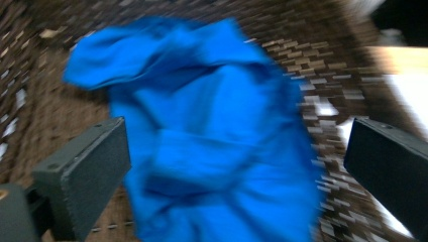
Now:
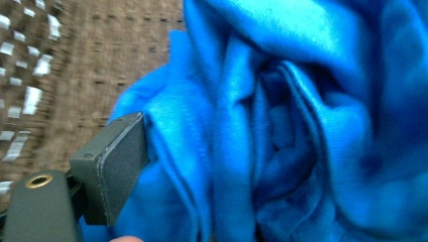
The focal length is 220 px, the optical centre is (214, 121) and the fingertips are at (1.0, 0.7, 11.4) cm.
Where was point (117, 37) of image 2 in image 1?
[71, 103]
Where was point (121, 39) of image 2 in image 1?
[71, 106]
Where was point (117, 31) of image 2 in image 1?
[71, 98]
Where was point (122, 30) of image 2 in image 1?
[75, 98]
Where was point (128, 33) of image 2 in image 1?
[80, 101]
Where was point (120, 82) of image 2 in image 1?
[72, 136]
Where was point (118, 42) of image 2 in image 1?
[71, 107]
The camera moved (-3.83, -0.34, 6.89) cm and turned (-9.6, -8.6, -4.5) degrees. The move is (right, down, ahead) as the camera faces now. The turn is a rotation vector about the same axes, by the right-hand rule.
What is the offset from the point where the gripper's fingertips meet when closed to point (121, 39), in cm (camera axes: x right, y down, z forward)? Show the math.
In image 1: (71, 106)
Lens distortion: small
Without the rotation = (71, 106) rotated by (9.6, 8.6, 4.5) degrees = (114, 61)
Shift in y = 61 - 39 = 22 px
Pixels from centre = 61 - 121 = -60 px
Depth = (focal length * move down - pixels from centre * move ahead) / shift = (220 * (-0.34) - (-60) * 6.89) / 22 = (-74.8 - (-413.4)) / 22 = 338.6 / 22 = 15.4 cm
Right of the camera = (x - centre x) * depth / focal length = (121 - 214) * 15.4 / 220 = -6.5 cm
Down from the camera = (y - centre y) * depth / focal length = (39 - 121) * 15.4 / 220 = -5.7 cm
Offset = (right, down, depth) - fingertips = (-6.5, -5.7, 15.4) - (1.0, 0.7, 11.4) = (-7.5, -6.4, 4.0) cm
Is that point where the fingertips would close? no
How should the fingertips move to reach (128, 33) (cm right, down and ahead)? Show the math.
In image 1: (80, 101)
Lens distortion: small
Without the rotation = (80, 101) rotated by (9.6, 8.6, 4.5) degrees = (122, 57)
Shift in y = 57 - 33 = 24 px
Pixels from centre = 57 - 121 = -64 px
Depth = (focal length * move down - pixels from centre * move ahead) / shift = (220 * (-0.34) - (-64) * 6.89) / 24 = (-74.8 - (-440.96)) / 24 = 366.16 / 24 = 15.3 cm
Right of the camera = (x - centre x) * depth / focal length = (128 - 214) * 15.3 / 220 = -6.0 cm
Down from the camera = (y - centre y) * depth / focal length = (33 - 121) * 15.3 / 220 = -6.1 cm
Offset = (right, down, depth) - fingertips = (-6.0, -6.1, 15.3) - (1.0, 0.7, 11.4) = (-7.0, -6.8, 3.9) cm
Is that point where the fingertips would close? no
